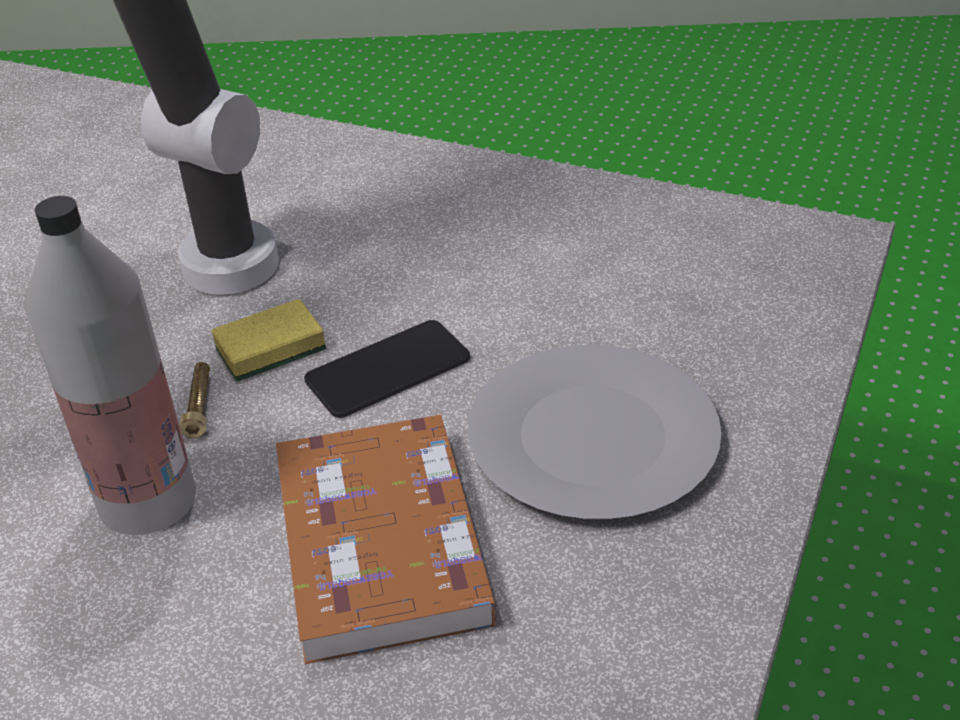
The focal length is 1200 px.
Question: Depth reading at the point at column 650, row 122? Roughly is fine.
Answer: About 10 ft

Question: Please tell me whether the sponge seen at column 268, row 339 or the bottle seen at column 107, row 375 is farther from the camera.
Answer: The sponge

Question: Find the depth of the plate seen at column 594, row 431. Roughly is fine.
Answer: About 4 ft

